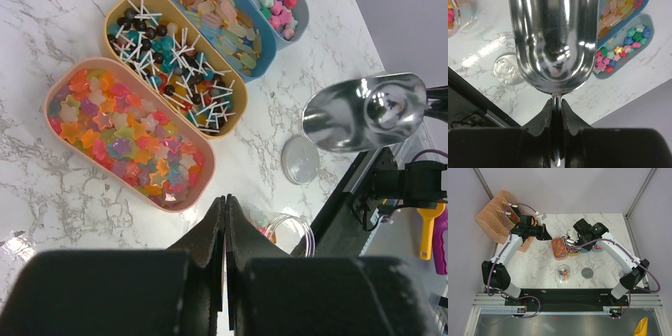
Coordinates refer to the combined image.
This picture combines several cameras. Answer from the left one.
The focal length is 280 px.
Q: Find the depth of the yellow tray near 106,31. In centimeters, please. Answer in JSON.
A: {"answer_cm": 28.4}
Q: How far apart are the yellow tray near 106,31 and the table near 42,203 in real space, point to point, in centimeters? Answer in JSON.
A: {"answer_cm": 19.1}
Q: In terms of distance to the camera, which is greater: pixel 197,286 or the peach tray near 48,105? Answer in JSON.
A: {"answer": "peach tray near 48,105"}
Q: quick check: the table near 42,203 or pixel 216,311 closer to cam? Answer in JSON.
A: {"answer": "pixel 216,311"}
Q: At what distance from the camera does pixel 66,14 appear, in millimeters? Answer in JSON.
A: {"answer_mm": 299}
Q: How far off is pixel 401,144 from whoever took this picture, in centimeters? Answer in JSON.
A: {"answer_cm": 68.3}
